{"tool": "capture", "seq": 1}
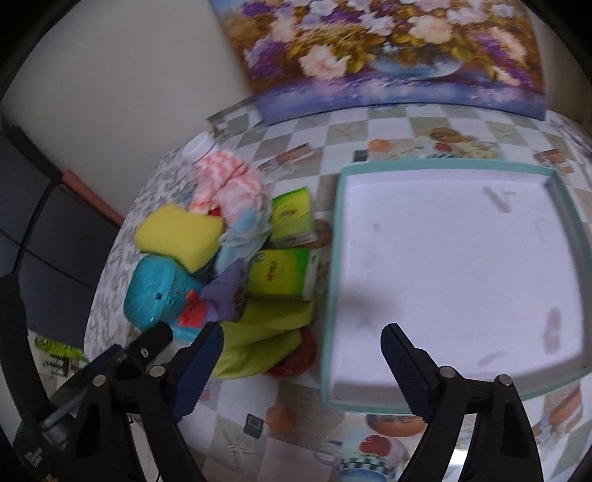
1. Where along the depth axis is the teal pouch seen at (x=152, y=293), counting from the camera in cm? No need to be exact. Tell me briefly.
18 centimetres.
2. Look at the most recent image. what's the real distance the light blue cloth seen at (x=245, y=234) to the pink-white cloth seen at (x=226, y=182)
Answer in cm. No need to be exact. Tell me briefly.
Around 8 centimetres, point to point.
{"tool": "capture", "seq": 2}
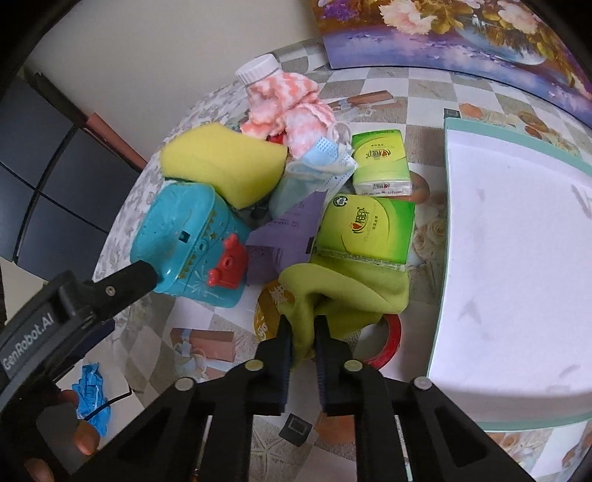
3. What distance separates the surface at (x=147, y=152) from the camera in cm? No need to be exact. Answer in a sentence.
I'd estimate 103 centimetres.
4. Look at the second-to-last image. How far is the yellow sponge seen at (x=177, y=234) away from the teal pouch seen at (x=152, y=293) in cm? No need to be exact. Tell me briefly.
Somewhere around 7 centimetres.
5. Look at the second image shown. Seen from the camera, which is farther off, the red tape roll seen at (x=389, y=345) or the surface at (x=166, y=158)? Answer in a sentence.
I'd go with the surface at (x=166, y=158).
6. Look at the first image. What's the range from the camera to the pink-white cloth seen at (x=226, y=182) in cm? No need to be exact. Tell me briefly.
Somewhere near 25 centimetres.
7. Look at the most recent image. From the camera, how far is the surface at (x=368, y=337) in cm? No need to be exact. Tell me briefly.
14 centimetres, roughly.
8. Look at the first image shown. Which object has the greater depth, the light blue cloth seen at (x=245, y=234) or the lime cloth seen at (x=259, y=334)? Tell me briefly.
The light blue cloth.
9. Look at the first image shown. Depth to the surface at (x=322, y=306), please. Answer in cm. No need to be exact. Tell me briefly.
Estimated at 21 centimetres.
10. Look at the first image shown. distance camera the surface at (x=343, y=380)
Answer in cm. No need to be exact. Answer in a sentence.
I'd say 17 centimetres.
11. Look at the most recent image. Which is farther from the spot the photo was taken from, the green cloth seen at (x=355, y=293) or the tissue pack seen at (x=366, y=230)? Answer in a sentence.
The tissue pack is the more distant one.
